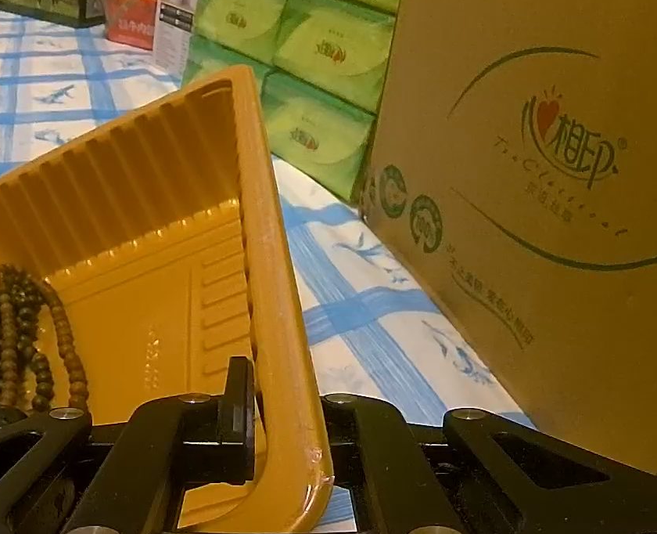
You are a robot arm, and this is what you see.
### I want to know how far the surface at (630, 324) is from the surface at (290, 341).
about 0.206m

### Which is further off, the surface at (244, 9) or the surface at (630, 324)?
the surface at (244, 9)

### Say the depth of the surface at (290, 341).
about 0.121m

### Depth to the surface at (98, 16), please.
about 0.849m

